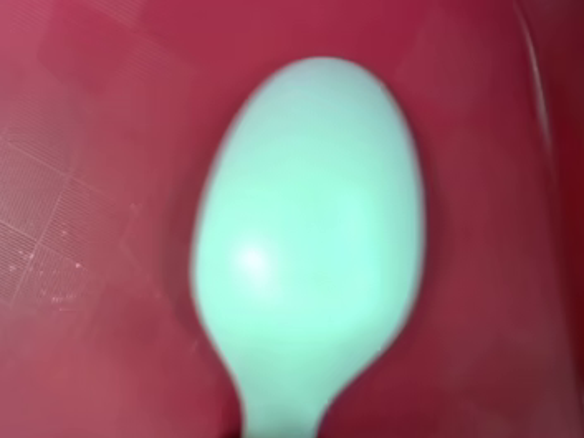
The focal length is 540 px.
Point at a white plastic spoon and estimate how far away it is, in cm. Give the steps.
Position in the image: (310, 233)
Opposite edges: (201, 316), (406, 316)
Size in pixels = 406 - 201 = 205 px
Real size: about 3.2 cm
Distance from the camera = focal length * real size / size in pixels = 540 * 3.2 / 205 = 8.4 cm
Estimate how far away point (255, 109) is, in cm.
8.1
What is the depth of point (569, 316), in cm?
8.9
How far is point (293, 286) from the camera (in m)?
0.081
